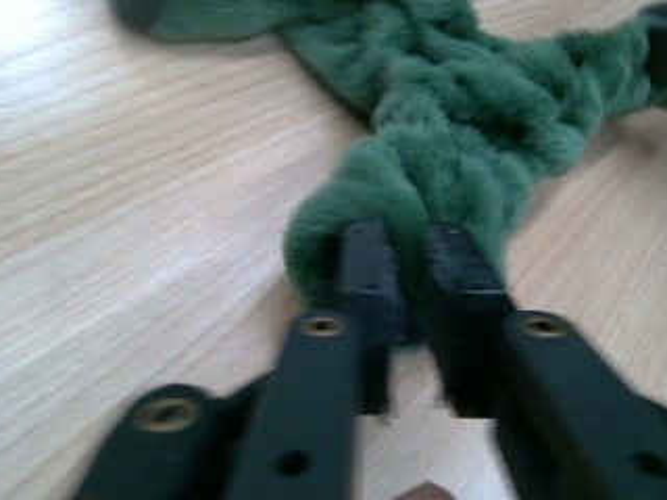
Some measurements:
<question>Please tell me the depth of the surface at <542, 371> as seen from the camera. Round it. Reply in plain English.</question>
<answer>About 0.06 metres.</answer>
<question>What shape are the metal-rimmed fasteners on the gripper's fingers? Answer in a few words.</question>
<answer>Round, like small rings</answer>
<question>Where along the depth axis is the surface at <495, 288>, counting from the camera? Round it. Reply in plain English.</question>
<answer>0.08 metres.</answer>
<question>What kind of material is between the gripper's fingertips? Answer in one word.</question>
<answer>Fabric</answer>
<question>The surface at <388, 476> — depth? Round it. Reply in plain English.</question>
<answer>0.11 metres from the camera.</answer>
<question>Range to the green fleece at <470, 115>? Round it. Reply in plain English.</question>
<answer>It's 0.16 metres away.</answer>
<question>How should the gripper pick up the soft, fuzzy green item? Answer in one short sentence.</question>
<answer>Pinch a bunched fold firmly and lift it slowly so that it doesn't slip.</answer>
